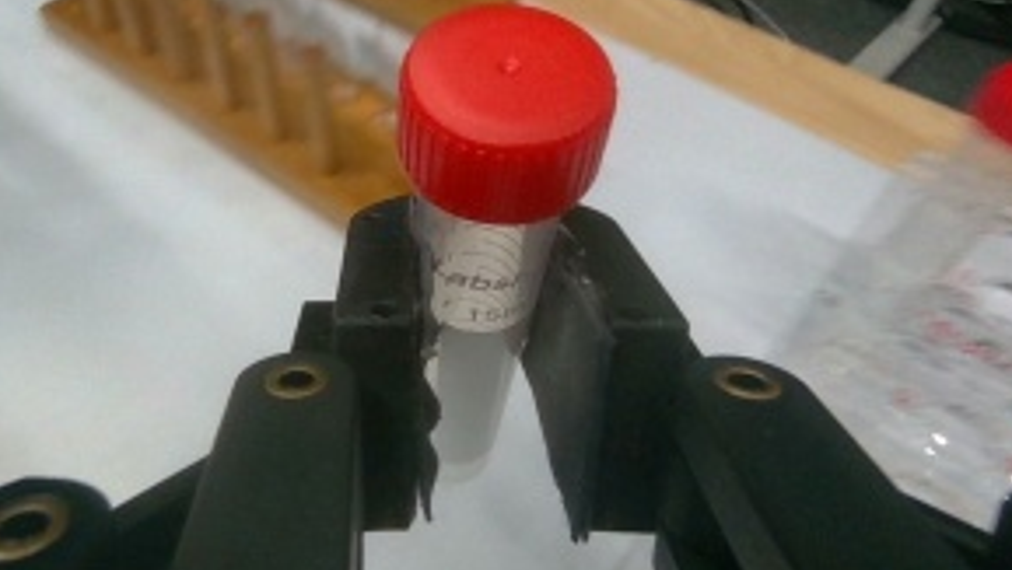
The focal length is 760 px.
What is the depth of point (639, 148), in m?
0.333
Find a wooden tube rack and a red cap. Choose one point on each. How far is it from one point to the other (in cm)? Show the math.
Wooden tube rack: pixel (260, 92), depth: about 29.3 cm
Red cap: pixel (509, 75), depth: about 6.3 cm
Gap across the image: about 7.4 cm
Depth gap = 29.3 - 6.3 = 23.0 cm
Straight-line distance = sqrt(gap across the image^2 + depth gap^2) = sqrt(7.4^2 + 23.0^2) = 24.2 cm
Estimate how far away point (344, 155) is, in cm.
30.7
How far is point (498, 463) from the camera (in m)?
0.235
